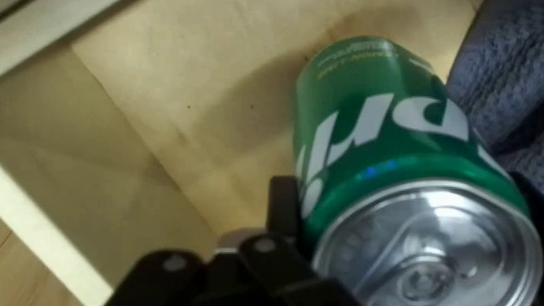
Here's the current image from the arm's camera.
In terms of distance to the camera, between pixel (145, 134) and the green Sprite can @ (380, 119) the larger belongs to pixel (145, 134).
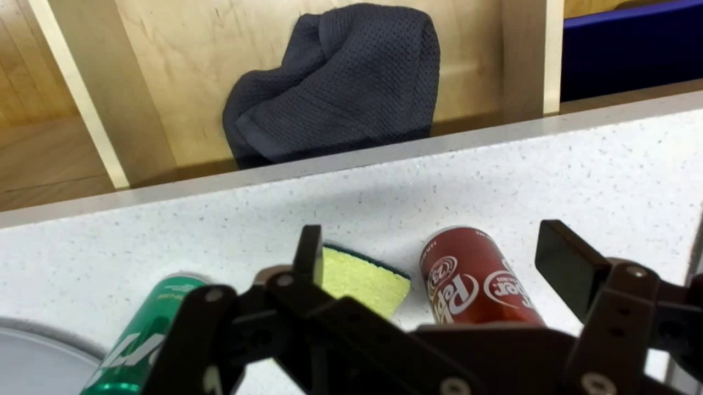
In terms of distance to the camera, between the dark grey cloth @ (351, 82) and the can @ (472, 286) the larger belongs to the dark grey cloth.
